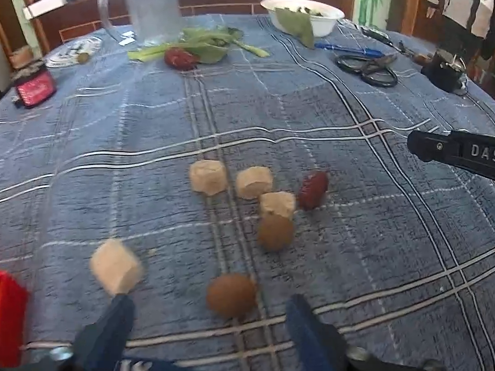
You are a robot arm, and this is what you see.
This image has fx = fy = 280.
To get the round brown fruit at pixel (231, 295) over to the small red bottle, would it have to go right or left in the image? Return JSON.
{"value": "left"}

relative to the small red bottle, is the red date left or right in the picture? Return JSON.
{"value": "right"}

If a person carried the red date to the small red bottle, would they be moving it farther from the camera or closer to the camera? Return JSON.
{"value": "farther"}

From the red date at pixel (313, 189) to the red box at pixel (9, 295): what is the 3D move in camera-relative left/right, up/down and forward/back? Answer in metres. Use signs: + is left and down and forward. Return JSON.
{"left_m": 0.192, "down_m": 0.067, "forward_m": -0.042}

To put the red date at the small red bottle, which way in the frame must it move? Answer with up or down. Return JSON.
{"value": "up"}

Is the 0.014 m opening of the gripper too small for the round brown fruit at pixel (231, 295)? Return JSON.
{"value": true}

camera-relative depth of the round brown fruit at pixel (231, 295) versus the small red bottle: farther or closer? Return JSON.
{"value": "closer"}

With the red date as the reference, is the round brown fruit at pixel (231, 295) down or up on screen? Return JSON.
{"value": "down"}

